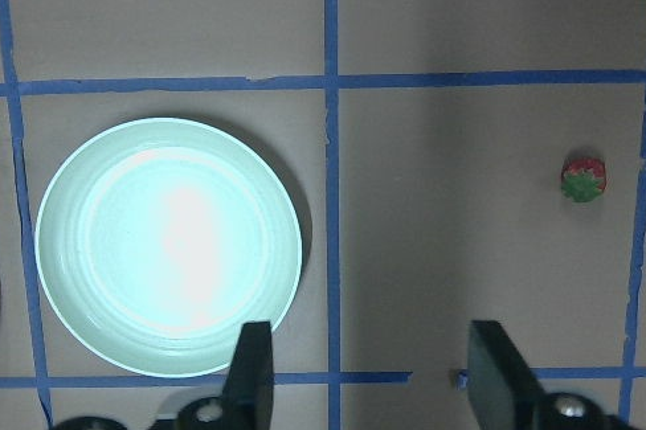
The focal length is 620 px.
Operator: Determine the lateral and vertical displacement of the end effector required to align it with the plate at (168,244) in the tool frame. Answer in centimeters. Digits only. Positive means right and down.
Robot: [-14.1, 5.4]
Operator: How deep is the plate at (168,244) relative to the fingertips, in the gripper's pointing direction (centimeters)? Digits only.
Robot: 30.8
